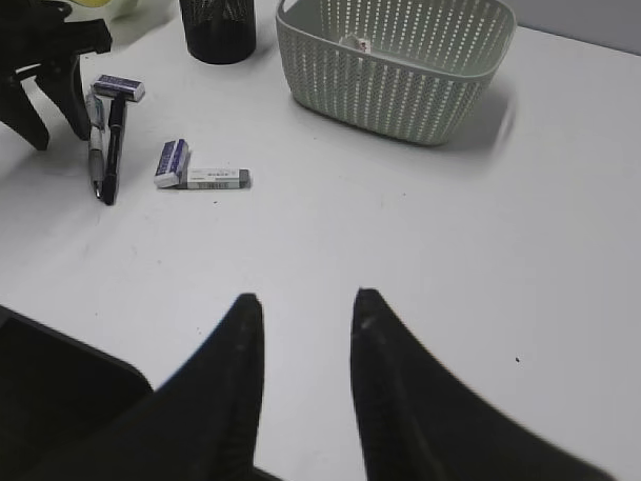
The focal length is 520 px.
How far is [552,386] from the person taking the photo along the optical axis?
0.353 m

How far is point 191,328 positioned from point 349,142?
0.758 ft

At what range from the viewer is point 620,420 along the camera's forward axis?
1.120 feet

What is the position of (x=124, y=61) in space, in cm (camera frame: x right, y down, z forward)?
(-20.9, -19.1, 54.7)

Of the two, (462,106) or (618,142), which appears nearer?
(462,106)

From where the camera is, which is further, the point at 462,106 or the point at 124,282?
the point at 462,106

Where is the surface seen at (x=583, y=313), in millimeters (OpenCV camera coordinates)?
(194, 53, 388)

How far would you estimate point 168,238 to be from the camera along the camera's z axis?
0.412 metres

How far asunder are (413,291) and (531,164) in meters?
0.187

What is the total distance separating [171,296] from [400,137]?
254 mm

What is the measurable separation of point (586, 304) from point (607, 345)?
0.109 feet

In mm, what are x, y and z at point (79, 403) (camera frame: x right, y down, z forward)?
(-480, 324, 1044)

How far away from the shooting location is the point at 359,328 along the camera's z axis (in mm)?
105

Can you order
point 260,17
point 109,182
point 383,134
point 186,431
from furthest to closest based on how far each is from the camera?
point 260,17 > point 383,134 > point 109,182 > point 186,431

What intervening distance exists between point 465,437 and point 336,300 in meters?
0.318

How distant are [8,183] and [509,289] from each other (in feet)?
1.373

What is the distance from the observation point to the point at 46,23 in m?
0.370

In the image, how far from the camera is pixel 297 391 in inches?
13.52

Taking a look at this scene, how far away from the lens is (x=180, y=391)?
0.079m

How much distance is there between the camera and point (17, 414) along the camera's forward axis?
1.027 m

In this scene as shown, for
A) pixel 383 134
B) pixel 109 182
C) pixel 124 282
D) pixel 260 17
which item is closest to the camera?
pixel 124 282

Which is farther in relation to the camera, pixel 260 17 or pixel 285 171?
pixel 260 17

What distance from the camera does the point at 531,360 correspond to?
0.363 metres
